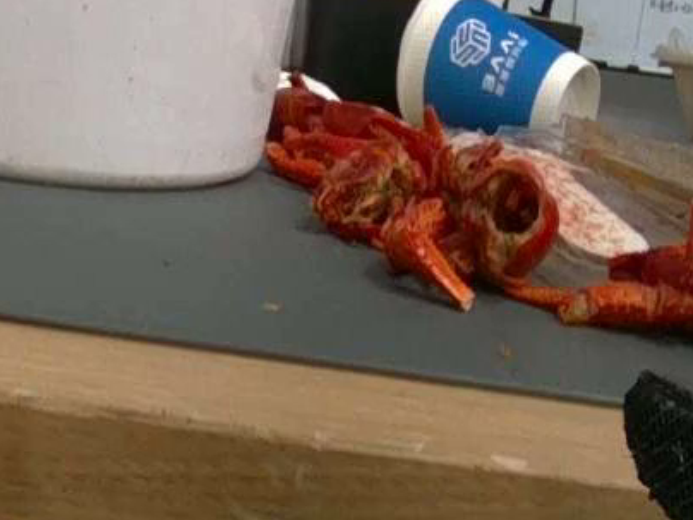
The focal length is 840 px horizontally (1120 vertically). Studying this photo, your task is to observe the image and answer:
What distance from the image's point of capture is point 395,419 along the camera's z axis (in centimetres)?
15.6

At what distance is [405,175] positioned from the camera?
0.284 m

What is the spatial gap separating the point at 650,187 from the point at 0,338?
0.301 metres

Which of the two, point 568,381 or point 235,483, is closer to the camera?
point 235,483

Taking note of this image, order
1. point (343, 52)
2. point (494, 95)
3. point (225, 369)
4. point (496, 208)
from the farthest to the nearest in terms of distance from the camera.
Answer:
point (343, 52) > point (494, 95) > point (496, 208) > point (225, 369)

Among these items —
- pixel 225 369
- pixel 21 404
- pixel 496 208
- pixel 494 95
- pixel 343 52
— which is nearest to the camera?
pixel 21 404

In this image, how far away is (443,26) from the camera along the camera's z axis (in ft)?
1.954

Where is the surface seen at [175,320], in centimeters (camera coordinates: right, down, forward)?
(-3.7, 1.0, 17.8)

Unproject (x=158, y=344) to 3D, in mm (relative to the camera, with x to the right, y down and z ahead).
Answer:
(-38, 13, 165)

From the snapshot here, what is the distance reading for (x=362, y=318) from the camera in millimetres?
202

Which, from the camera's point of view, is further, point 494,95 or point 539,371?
point 494,95

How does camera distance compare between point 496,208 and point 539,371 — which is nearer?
point 539,371

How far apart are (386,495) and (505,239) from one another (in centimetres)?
10.9

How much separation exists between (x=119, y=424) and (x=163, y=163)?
16.8 centimetres

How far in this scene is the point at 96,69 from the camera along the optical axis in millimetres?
265

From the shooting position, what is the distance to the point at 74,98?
0.267 m

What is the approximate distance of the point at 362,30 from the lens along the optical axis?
688 millimetres

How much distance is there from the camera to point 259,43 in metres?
0.313

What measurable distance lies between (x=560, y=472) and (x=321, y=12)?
0.569 metres

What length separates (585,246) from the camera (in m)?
0.307

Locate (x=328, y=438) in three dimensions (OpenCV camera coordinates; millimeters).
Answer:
(-3, 23, 142)

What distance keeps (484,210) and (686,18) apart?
2761 millimetres

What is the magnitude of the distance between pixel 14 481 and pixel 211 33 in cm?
17.6
